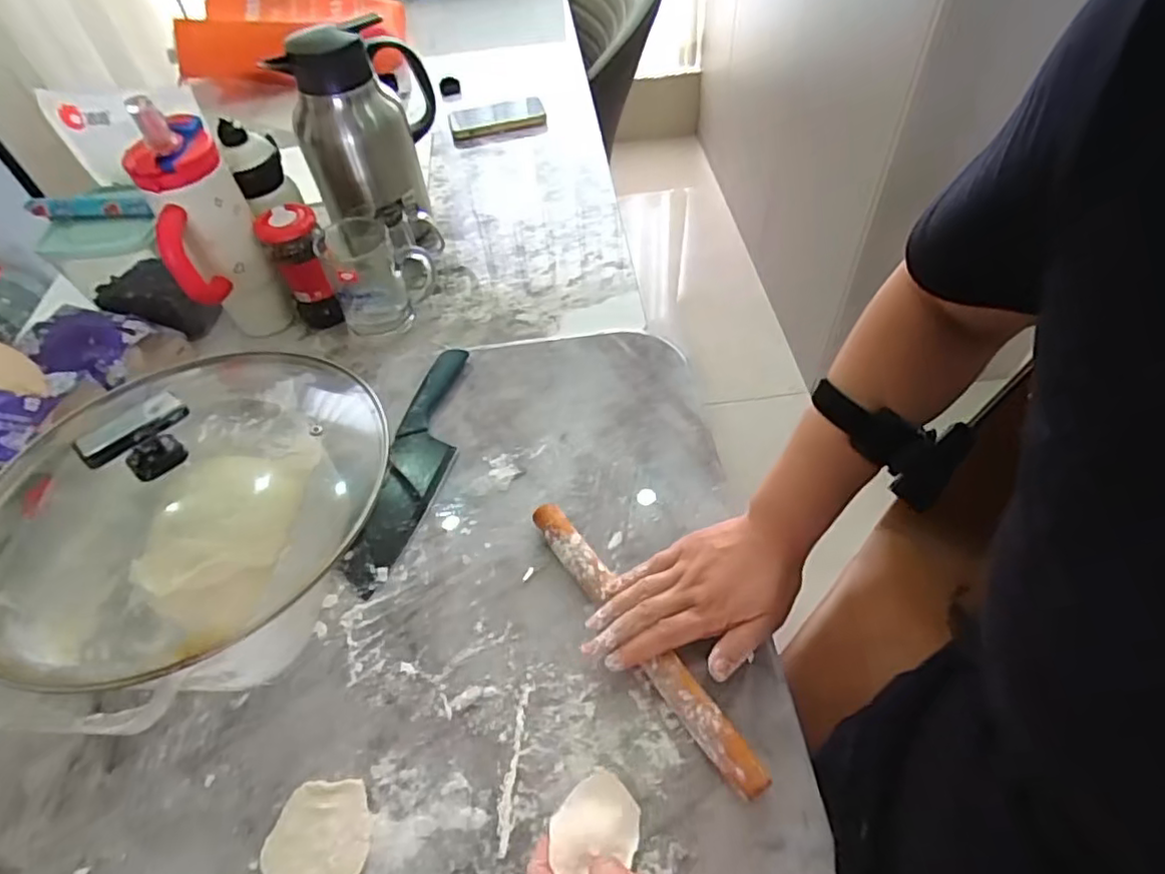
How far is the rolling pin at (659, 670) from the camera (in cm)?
49.8
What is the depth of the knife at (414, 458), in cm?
62.6
